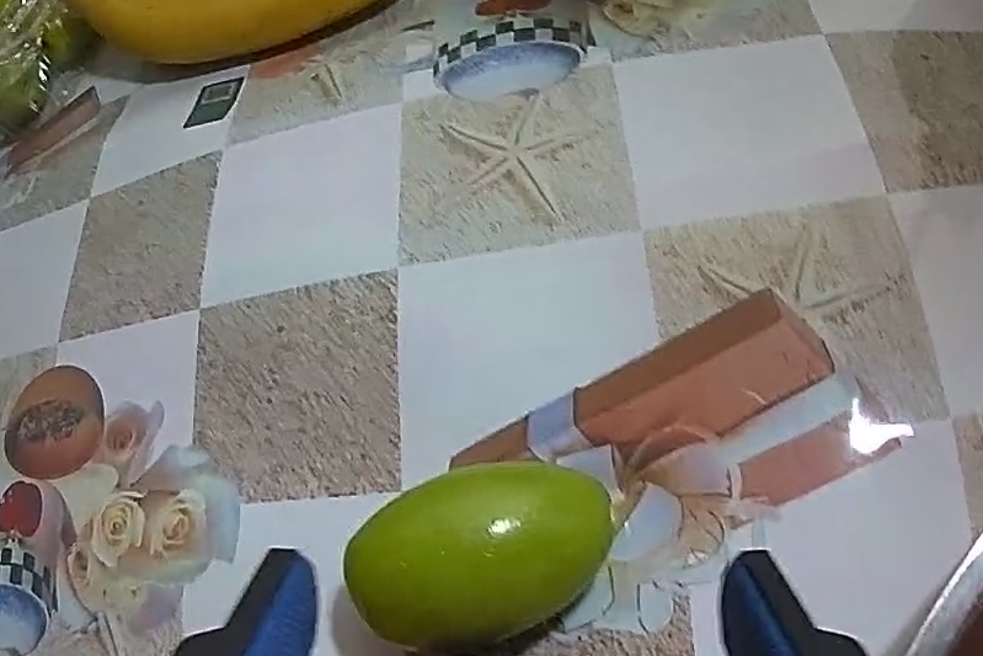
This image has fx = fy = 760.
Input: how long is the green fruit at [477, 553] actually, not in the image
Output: Best guess, 5.5 cm.
